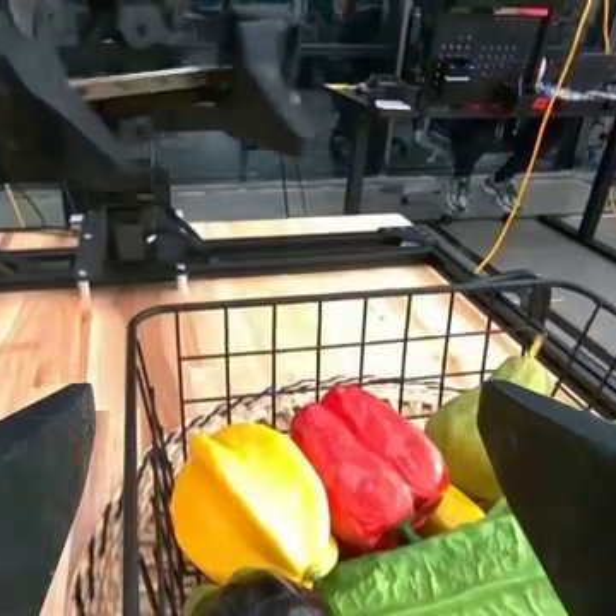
### Suppose the yellow-orange pepper at (248, 498) got nudged directly toward the red pepper at (370, 452). Would it move to the left or right in the image?
Right

### To set a cup at the far right of the pair in the image, next to which object should it go, the red pepper at (370, 452) or the yellow-orange pepper at (248, 498)?
The red pepper

